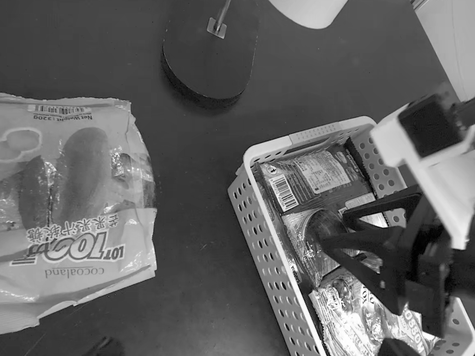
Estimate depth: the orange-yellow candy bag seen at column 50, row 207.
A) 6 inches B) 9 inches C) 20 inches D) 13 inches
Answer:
B
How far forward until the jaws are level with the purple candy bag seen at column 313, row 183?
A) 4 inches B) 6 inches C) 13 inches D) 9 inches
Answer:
D
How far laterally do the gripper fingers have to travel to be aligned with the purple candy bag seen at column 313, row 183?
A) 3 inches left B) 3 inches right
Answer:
B
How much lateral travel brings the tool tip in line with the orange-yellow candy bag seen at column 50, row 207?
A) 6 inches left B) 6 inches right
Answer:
A
